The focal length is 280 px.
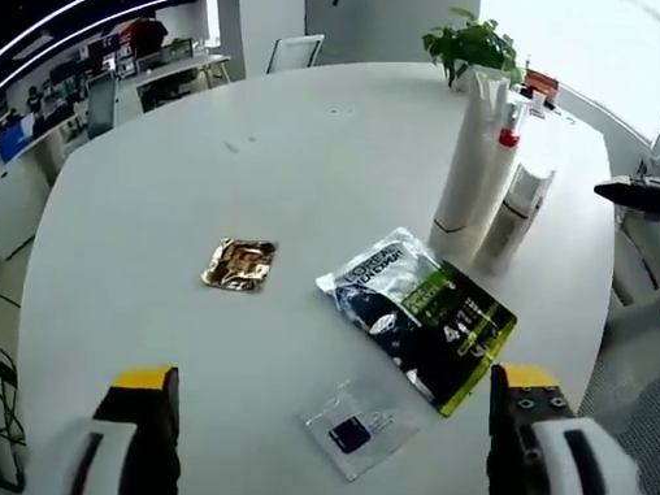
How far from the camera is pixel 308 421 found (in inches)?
6.55

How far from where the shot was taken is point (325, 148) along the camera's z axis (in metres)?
0.43

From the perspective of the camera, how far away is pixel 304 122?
20.10 inches

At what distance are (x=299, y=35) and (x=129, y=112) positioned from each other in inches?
74.60

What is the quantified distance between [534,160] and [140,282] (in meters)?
0.73

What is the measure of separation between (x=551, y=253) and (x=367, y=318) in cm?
26.7

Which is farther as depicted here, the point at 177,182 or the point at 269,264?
the point at 177,182

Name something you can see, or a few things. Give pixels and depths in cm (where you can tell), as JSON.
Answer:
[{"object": "gold sachet", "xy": [239, 264], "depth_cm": 26.4}, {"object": "potted plant", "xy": [474, 46], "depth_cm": 63.3}, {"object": "white round table", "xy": [168, 195], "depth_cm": 35.1}, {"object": "small bottle", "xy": [519, 215], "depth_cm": 19.4}, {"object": "small clear sachet", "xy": [356, 429]}, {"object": "green-black pouch", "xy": [424, 315], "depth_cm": 21.9}]

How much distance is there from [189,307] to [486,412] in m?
0.27

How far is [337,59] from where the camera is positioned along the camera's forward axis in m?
2.81

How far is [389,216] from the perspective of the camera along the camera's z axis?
1.028 ft

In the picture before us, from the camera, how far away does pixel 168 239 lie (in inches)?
11.42

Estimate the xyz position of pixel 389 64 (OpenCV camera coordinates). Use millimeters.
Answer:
(290, -895, 1106)

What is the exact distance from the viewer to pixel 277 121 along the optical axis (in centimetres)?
52.2

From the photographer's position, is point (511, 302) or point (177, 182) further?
point (177, 182)

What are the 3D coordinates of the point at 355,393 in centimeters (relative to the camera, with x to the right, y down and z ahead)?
(1.9, 10.7, 18.1)

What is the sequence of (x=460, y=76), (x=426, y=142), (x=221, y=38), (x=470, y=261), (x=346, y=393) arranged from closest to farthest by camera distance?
(x=346, y=393), (x=470, y=261), (x=426, y=142), (x=460, y=76), (x=221, y=38)

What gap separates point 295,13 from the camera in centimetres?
205.5
